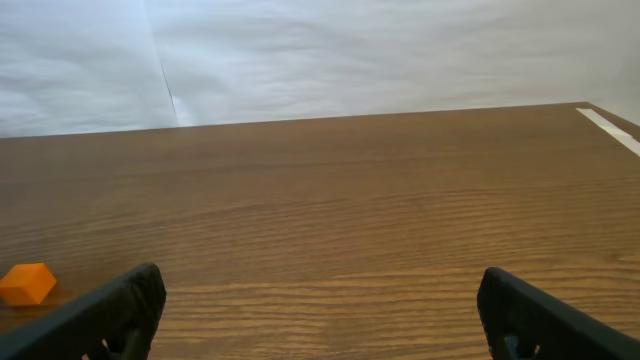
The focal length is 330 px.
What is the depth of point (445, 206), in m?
0.393
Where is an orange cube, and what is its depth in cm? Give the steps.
Location: (26, 284)
Edge pixels: (26, 264), (29, 305)
Size in the image = √((29 - 26)² + (305 - 264)²) = 41 px
Real size ≈ 3.7 cm
Distance = focal length × real size / size in the image = 330 × 3.7 / 41 = 29.8 cm
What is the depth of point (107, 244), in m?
0.362
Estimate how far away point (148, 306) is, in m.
0.090
